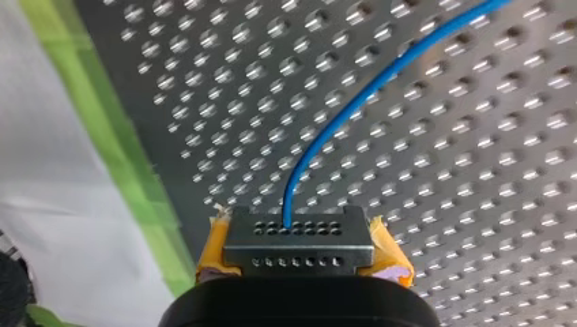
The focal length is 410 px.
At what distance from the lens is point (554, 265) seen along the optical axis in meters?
0.231

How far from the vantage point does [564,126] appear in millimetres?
185

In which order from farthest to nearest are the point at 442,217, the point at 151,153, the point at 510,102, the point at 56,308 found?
the point at 56,308, the point at 151,153, the point at 442,217, the point at 510,102

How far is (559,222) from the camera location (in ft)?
0.703

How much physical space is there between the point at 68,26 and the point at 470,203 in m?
0.250

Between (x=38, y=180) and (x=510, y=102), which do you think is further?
(x=38, y=180)

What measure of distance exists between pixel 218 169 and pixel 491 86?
16.7 cm

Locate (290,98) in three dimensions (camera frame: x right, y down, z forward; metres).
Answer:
(0.000, -0.041, 0.221)

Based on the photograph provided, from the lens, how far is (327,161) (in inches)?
9.40

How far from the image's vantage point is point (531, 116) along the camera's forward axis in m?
0.187

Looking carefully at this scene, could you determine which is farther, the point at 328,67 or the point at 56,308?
the point at 56,308

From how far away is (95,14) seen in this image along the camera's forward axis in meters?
0.229

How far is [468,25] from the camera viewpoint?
0.567 feet

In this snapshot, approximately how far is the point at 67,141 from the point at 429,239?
0.266 meters

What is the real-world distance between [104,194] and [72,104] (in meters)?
0.084

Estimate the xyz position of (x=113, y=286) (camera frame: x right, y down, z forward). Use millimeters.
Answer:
(-184, 116, 428)

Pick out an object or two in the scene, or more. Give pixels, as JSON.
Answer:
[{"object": "blue cable", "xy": [354, 102]}]

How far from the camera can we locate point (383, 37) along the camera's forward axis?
0.187 meters
